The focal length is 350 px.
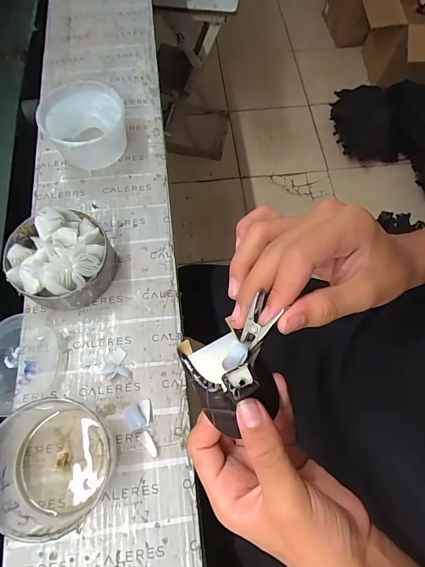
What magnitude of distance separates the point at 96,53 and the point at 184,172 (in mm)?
969

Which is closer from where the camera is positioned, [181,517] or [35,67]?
[181,517]

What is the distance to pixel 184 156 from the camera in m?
1.654

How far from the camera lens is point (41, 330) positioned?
1.406 ft

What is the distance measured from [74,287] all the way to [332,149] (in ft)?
5.005

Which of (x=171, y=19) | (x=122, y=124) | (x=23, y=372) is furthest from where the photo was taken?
(x=171, y=19)

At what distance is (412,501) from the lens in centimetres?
24.8

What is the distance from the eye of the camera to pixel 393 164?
158.3 centimetres

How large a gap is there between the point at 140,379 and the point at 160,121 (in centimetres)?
40.7

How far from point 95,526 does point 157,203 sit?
1.300 ft

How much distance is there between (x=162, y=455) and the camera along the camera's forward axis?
38.3 centimetres

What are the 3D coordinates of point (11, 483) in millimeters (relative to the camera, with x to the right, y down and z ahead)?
(-203, 201, 352)

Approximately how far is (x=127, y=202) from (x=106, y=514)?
386mm

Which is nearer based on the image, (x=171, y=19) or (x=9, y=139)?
(x=9, y=139)

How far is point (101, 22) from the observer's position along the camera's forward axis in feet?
2.192

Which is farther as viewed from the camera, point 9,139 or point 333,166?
point 333,166

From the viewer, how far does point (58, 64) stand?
625mm

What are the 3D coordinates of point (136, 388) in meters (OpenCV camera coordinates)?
(-0.089, 0.123, 0.409)

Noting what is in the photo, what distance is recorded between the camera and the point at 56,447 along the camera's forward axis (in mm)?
382

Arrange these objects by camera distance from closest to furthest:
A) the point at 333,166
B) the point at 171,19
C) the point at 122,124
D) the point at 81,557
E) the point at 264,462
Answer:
the point at 264,462
the point at 81,557
the point at 122,124
the point at 171,19
the point at 333,166

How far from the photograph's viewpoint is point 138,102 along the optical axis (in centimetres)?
58.6

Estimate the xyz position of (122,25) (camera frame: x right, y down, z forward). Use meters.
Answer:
(-0.173, -0.493, 0.666)

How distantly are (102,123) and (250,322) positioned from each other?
44.3cm
